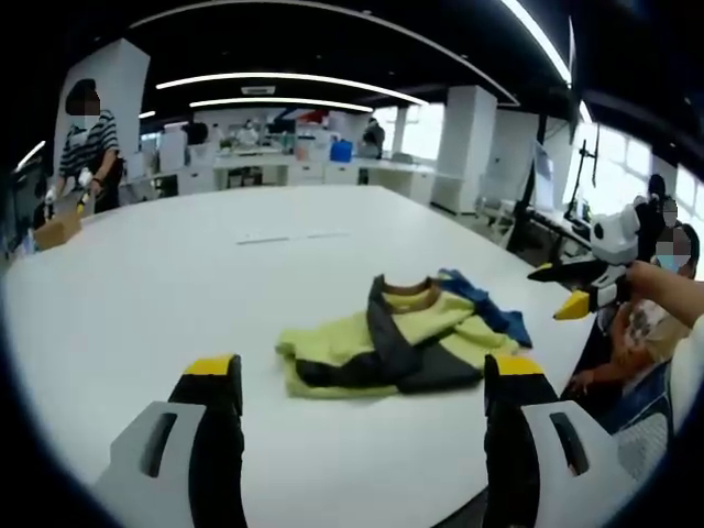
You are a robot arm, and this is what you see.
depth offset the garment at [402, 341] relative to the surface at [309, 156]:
-2047mm
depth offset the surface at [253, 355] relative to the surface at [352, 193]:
-810mm
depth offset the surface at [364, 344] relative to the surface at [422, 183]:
-2765mm
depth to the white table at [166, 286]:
309mm
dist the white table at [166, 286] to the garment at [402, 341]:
402mm
